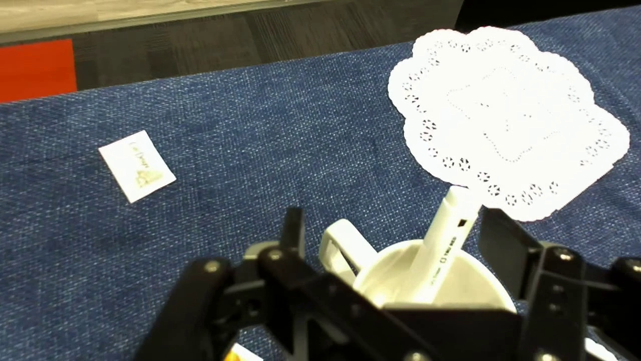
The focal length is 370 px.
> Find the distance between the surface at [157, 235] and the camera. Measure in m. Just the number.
0.280
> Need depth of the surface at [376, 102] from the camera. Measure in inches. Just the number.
15.1
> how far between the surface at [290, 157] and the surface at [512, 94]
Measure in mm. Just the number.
271
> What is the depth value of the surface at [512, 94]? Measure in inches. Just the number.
16.5
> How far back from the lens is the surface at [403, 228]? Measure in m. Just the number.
0.316
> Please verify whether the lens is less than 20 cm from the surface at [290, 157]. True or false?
false
